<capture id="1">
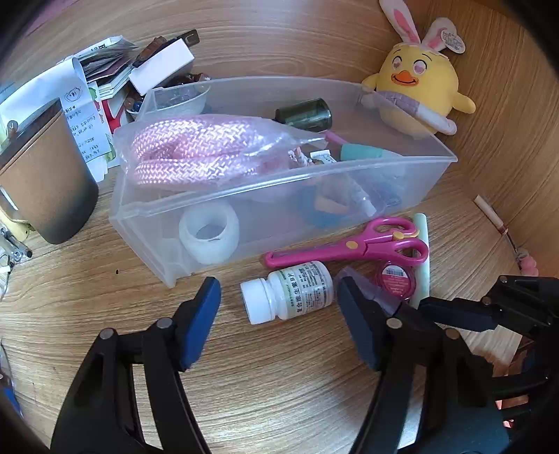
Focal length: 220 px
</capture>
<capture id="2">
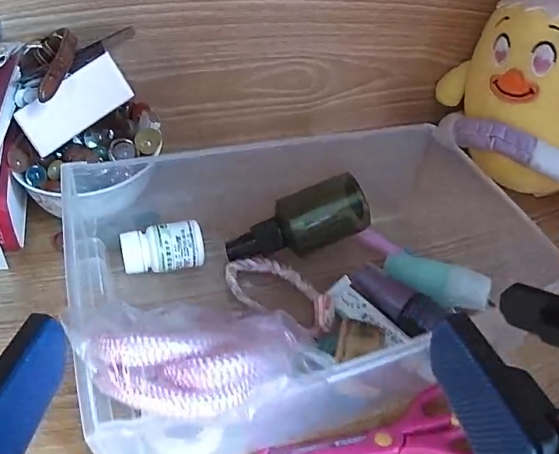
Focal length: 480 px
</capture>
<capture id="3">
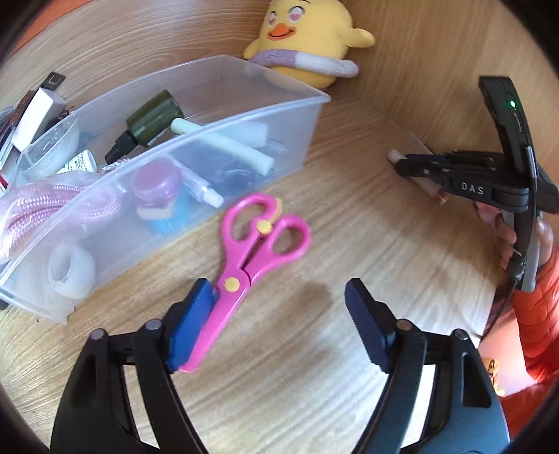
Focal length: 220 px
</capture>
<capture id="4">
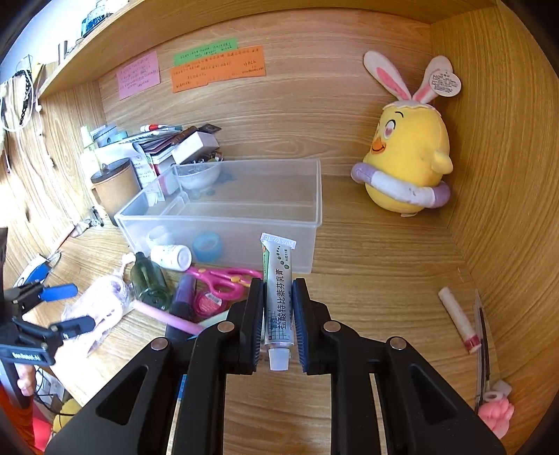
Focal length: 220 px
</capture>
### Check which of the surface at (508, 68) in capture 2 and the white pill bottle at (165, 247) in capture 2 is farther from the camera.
The surface at (508, 68) in capture 2 lies farther out.

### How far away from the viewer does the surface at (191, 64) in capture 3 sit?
About 16.9cm from the camera.

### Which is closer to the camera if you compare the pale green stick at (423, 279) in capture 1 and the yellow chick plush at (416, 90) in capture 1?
The pale green stick is closer.

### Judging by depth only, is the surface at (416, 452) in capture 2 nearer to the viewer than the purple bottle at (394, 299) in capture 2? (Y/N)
Y

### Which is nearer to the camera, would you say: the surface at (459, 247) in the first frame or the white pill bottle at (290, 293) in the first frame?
That would be the white pill bottle at (290, 293) in the first frame.

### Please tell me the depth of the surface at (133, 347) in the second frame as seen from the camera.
Looks like 15.2cm.

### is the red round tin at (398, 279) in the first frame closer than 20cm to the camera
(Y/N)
Y

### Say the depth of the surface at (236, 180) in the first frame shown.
Close to 7.9cm.

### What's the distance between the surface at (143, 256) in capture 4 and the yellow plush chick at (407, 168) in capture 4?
Close to 35.8cm.

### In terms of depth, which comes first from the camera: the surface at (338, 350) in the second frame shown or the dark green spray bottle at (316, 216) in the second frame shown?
The surface at (338, 350) in the second frame shown is nearer the lens.

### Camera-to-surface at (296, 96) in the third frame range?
It's about 14.8cm away.

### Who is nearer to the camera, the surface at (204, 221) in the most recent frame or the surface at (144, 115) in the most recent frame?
the surface at (204, 221) in the most recent frame

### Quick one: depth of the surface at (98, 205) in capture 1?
Looks like 15.8cm.

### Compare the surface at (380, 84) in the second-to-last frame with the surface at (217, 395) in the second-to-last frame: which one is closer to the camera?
The surface at (217, 395) in the second-to-last frame is nearer.

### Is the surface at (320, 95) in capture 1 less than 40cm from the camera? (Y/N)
Y

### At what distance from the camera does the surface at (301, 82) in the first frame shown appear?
Looks like 19.9cm.

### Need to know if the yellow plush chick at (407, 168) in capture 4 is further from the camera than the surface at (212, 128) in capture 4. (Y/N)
N

